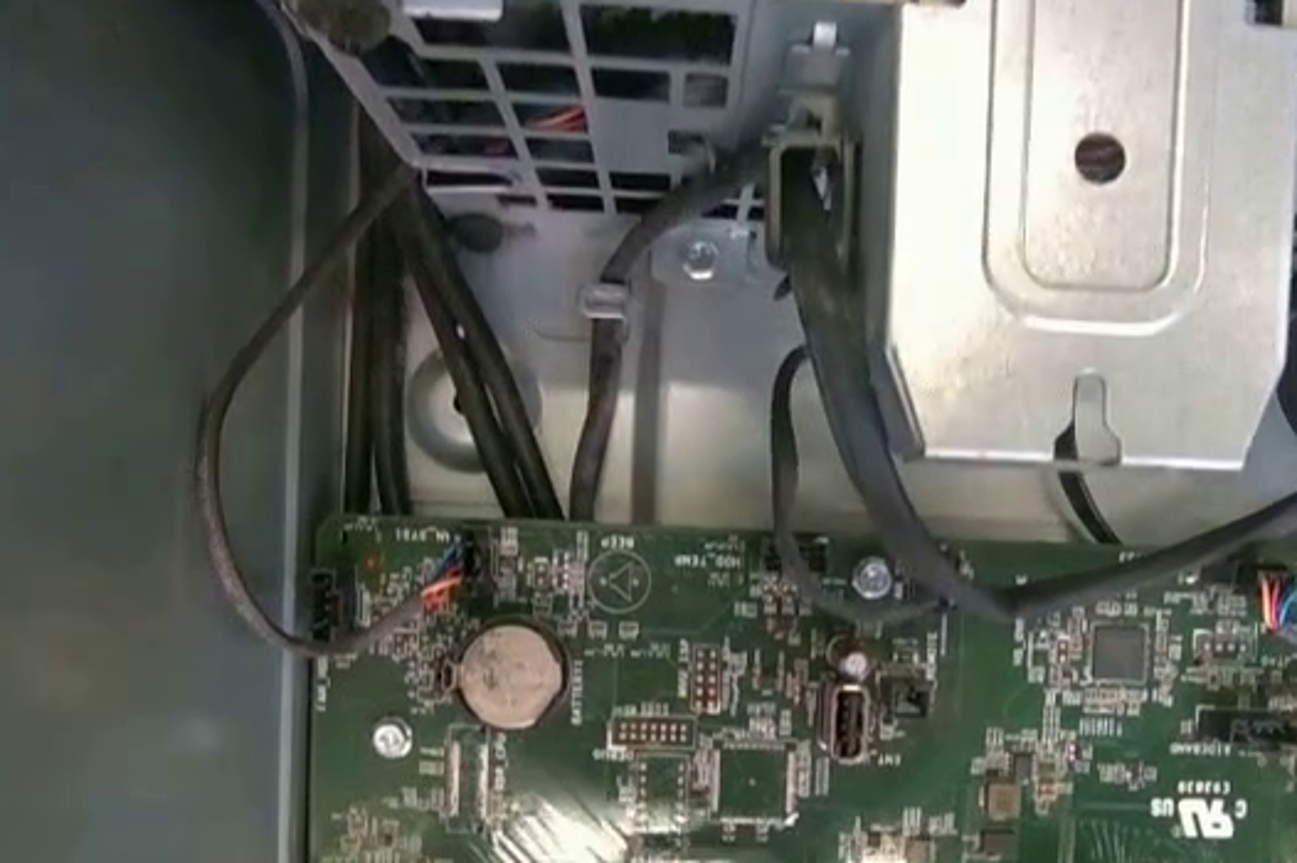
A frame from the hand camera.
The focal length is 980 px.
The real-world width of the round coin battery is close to 2.0 cm.
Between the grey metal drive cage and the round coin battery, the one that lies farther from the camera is the round coin battery.
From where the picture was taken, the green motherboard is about 19.9 cm away.
